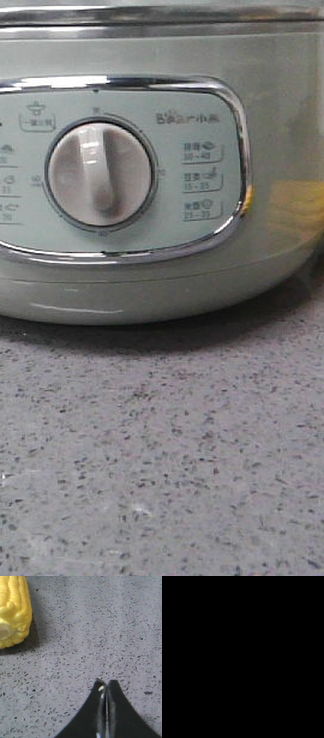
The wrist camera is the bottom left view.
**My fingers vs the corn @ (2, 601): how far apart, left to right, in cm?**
8 centimetres left

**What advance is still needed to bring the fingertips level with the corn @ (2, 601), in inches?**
3 inches

